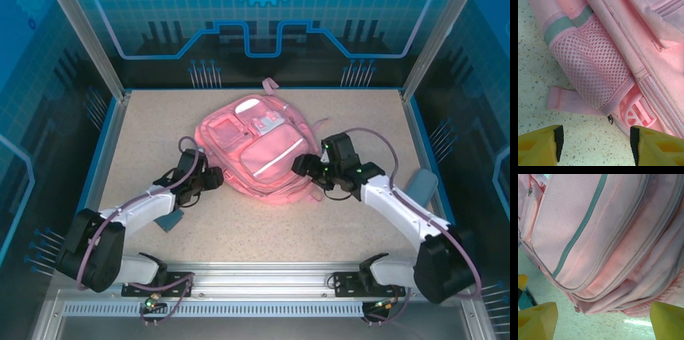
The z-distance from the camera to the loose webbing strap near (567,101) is 15.4cm.
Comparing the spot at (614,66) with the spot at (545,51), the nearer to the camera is the spot at (614,66).
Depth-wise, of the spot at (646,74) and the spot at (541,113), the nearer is the spot at (646,74).
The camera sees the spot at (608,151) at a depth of 15.9cm.
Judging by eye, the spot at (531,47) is 15.1cm from the camera.
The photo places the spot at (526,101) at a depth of 13.9cm.
